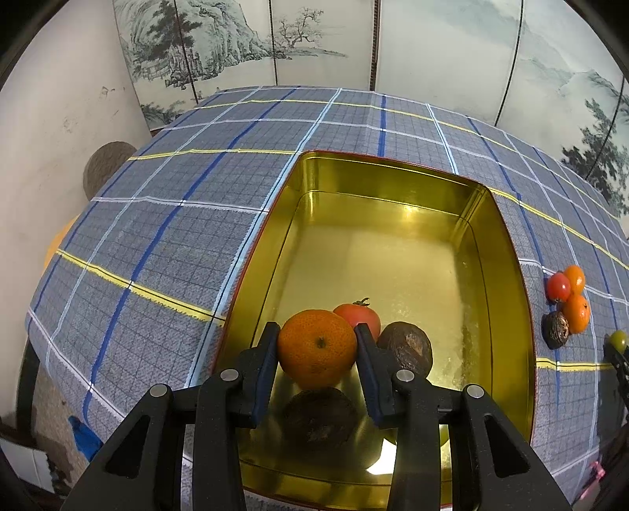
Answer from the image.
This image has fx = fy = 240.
(1) Please give distance of pixel (x=370, y=112) from the open gold tin at (x=511, y=252). (in centimeters) Reply in plain English.
Solution: From pixel (x=370, y=112) to the open gold tin at (x=511, y=252) it is 34.9 cm.
(2) If I'm looking through this camera, how far away is the open gold tin at (x=511, y=252)? (in centimeters) Reply in plain English.
Solution: The depth of the open gold tin at (x=511, y=252) is 13.3 cm.
(3) Along the viewing direction, how far away is the red tomato at (x=364, y=315)? (in centimeters) Reply in plain English.
Solution: The camera sees the red tomato at (x=364, y=315) at a depth of 13.0 cm.
(4) depth of pixel (x=135, y=109)
(in centimeters) Reply in plain English.
Solution: The camera sees pixel (x=135, y=109) at a depth of 99.1 cm.
(5) In this picture, how far from the camera is the dark brown fruit at (x=407, y=348)? (in centimeters) Reply in plain English.
Solution: From the viewpoint of this photo, the dark brown fruit at (x=407, y=348) is 11.8 cm away.
